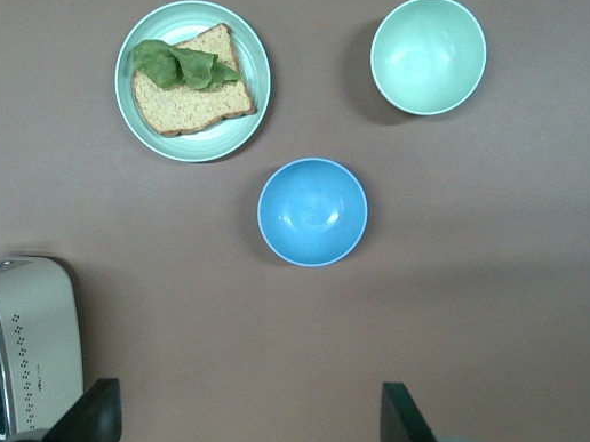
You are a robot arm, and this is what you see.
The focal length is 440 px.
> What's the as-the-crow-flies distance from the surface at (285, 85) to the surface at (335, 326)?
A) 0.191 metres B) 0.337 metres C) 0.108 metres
B)
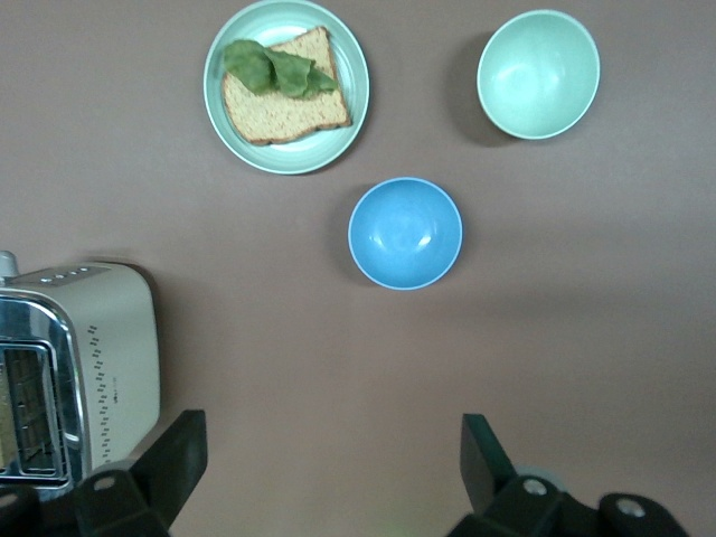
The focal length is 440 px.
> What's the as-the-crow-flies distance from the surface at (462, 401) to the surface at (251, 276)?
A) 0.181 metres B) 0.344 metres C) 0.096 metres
B)
